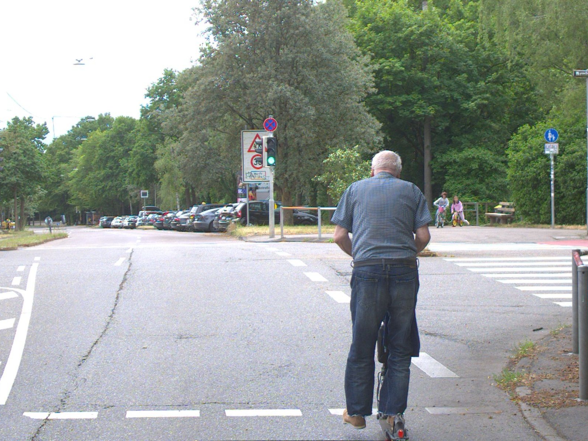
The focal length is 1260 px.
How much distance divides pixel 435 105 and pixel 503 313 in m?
39.7

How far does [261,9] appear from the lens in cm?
4600

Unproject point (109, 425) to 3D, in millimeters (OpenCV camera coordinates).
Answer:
(-1229, 1359, 8403)

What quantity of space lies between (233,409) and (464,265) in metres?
14.1

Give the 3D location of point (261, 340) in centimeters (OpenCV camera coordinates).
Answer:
(-34, 122, 1288)

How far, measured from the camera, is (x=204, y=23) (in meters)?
48.6

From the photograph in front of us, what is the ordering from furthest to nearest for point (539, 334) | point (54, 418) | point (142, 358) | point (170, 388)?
1. point (539, 334)
2. point (142, 358)
3. point (170, 388)
4. point (54, 418)

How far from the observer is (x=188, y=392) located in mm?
9710

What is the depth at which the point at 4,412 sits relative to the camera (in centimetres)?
898

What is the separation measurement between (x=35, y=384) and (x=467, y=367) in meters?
3.83

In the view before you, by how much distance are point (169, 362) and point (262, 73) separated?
35306 mm

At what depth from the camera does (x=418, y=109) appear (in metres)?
54.9

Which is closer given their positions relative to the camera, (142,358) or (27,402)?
(27,402)

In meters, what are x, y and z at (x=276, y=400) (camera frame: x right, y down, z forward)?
(-0.13, 1.34, 9.42)

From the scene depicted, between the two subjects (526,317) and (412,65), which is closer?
(526,317)

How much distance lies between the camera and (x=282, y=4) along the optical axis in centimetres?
4630

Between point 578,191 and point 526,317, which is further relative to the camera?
point 578,191

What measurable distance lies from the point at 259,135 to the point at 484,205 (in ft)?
37.0

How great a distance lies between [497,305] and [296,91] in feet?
94.0

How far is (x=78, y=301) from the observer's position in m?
16.7

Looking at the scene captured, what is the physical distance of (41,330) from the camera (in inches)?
546

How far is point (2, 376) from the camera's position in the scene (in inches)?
418

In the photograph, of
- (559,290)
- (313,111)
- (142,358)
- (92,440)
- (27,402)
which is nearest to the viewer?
(92,440)
